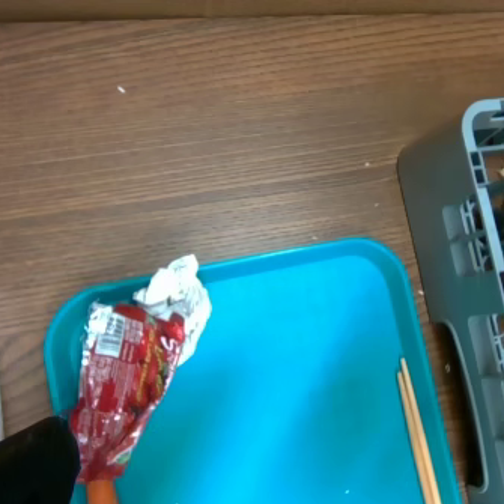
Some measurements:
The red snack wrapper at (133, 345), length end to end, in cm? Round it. I make the red snack wrapper at (133, 345) about 13 centimeters.
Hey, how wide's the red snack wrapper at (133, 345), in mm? About 57 millimeters, judging by the image.
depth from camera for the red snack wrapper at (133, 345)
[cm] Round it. Looks like 36 centimeters.
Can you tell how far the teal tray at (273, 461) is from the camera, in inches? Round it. The depth is 16 inches.
